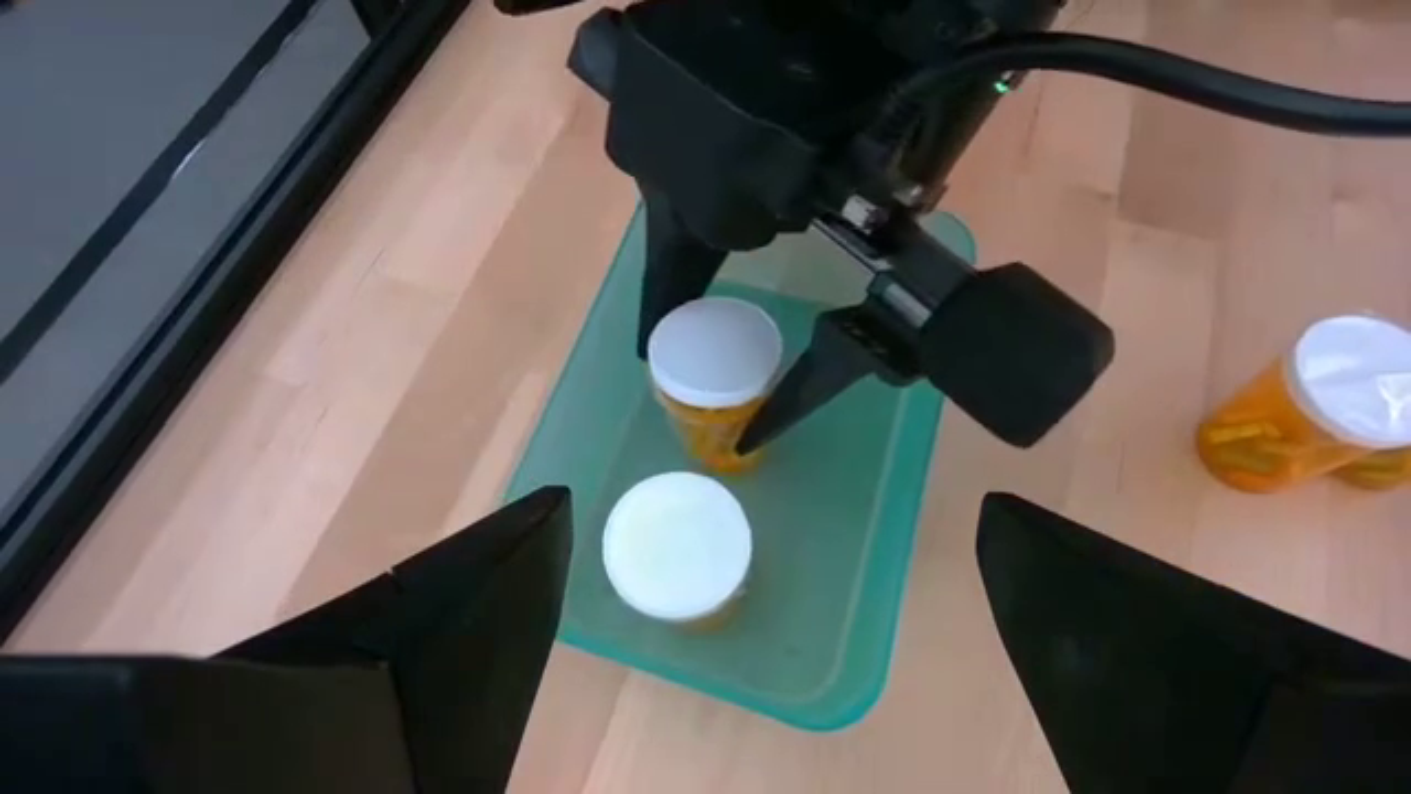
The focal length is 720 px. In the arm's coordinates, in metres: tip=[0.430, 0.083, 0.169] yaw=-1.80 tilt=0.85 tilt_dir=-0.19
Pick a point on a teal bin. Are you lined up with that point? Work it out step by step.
Teal bin: at (796, 660)
Going straight down, the gripper lands at: (762, 684)
Offset right in the picture ≈ 0.012 m
Offset up in the picture ≈ 0.008 m
Picture right, in the arm's axes = (cos(yaw), sin(yaw)) = (cos(-1.80), sin(-1.80)) = (-0.227, -0.974)
Picture up, in the arm's axes = (-sin(yaw), cos(yaw)) = (0.974, -0.227)
Move = offset right × picture right + offset up × picture up = 0.012 × (-0.227, -0.974) + 0.008 × (0.974, -0.227) = (0.005, -0.014) m
New position = tip + move = (0.430, 0.083) + (0.005, -0.014) = (0.435, 0.069) m
Distance to move = √(0.005² + (-0.014)²) = 0.015 m
Lined up (within 0.02 m)? 0.015 < 0.02, so yes
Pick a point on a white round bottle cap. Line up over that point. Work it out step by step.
White round bottle cap: at (677, 528)
Going straight down, the gripper lands at: (762, 684)
Offset right in the picture ≈ -0.026 m
Offset up in the picture ≈ 0.036 m
Picture right, in the arm's axes = (cos(yaw), sin(yaw)) = (cos(-1.80), sin(-1.80)) = (-0.227, -0.974)
Picture up, in the arm's axes = (-sin(yaw), cos(yaw)) = (0.974, -0.227)
Move = offset right × picture right + offset up × picture up = -0.026 × (-0.227, -0.974) + 0.036 × (0.974, -0.227) = (0.041, 0.017) m
New position = tip + move = (0.430, 0.083) + (0.041, 0.017) = (0.471, 0.100) m
Distance to move = √(0.041² + 0.017²) = 0.044 m
Already lined up (within 0.02 m)? 0.044 ≥ 0.02, so no
